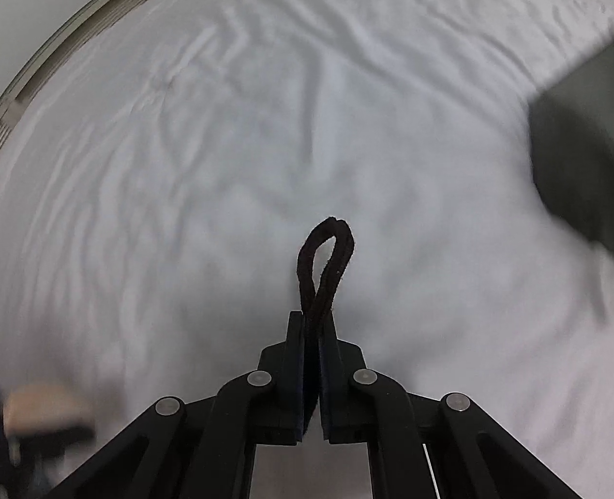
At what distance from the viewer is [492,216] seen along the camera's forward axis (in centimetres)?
10.3

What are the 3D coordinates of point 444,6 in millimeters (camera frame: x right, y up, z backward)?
(114, 199, -162)

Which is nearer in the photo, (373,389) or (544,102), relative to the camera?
(373,389)

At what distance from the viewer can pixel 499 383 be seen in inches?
3.20

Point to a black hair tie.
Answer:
[326,261]

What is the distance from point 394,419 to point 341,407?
0.015 metres

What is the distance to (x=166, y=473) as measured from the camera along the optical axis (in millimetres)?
47

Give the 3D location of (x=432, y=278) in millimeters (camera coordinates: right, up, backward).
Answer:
(45, -11, -100)

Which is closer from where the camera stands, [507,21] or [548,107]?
[548,107]

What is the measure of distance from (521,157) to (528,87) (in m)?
0.065

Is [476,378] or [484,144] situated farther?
[484,144]

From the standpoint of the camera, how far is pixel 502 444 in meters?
0.048

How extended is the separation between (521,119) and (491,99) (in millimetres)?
20

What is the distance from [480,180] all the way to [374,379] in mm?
91

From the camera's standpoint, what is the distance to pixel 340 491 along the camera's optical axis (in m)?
0.078

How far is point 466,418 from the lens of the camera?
0.194 ft

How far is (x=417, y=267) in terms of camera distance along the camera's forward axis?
10.3 cm

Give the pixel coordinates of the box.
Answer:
(594, 164)

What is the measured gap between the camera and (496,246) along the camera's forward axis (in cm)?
9.9
